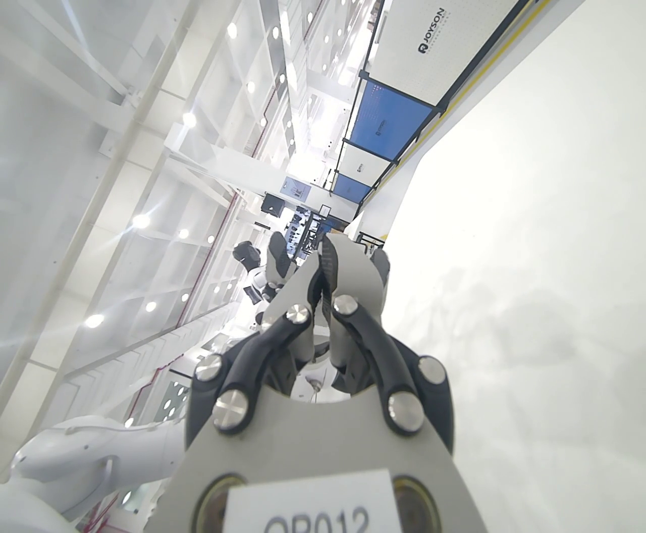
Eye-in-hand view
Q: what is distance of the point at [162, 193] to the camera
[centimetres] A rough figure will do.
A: 467 centimetres
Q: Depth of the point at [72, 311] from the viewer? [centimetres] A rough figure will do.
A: 370 centimetres
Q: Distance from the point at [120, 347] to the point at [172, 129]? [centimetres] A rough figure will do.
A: 460 centimetres
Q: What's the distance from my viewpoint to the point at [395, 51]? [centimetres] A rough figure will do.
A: 213 centimetres
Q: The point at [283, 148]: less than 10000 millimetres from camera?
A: Yes
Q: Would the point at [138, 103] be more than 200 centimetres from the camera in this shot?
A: Yes
